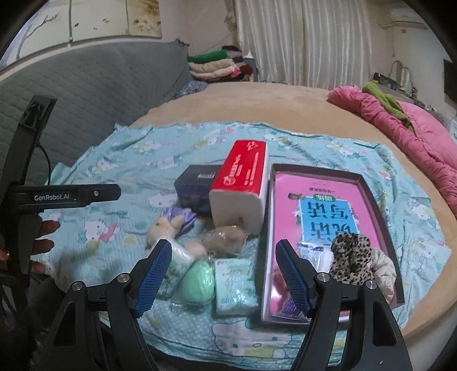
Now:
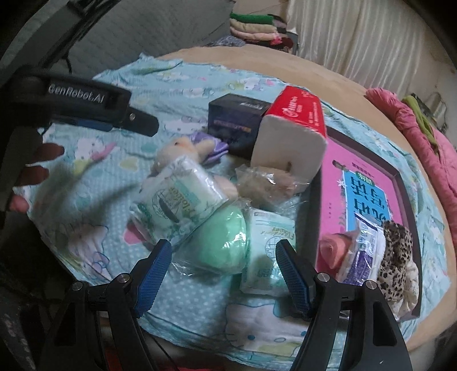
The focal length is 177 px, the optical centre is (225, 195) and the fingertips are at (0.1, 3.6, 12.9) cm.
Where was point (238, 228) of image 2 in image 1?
[204, 275]
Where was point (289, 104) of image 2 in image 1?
[231, 168]
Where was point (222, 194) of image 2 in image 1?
[191, 256]
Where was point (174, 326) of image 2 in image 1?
[182, 345]
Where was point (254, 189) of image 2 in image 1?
[216, 245]
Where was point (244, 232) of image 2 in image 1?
[210, 277]
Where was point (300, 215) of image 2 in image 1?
[259, 252]
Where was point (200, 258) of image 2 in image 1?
[186, 298]
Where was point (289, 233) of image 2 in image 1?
[244, 271]
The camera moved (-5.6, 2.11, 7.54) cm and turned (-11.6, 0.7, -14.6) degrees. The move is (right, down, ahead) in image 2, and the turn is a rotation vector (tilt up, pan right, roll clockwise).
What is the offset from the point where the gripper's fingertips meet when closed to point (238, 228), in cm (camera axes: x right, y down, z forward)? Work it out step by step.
Match in image 1: (204, 275)
Lens distortion: too large to triangulate
Depth by eye ≈ 13.6 cm
Right of the camera = (x - centre x) * depth / focal length = (238 - 225) * 13.6 / 177 = 1.0 cm
Down from the camera = (y - centre y) * depth / focal length = (228 - 195) * 13.6 / 177 = 2.5 cm
Offset = (right, down, depth) - fingertips = (1.0, 2.5, 13.6) - (0.1, 3.6, 12.9) = (0.9, -1.1, 0.7) cm
Between the fingers? maybe
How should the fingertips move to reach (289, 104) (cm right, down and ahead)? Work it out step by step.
Match in image 1: (231, 168)
Lens distortion: too large to triangulate
Depth by eye ≈ 18.9 cm
Right of the camera ≈ 8.0 cm
Down from the camera ≈ -11.4 cm
Offset = (right, down, depth) - fingertips = (8.0, -11.4, 18.9) - (0.1, 3.6, 12.9) = (7.9, -15.0, 6.0) cm
Between the fingers? no
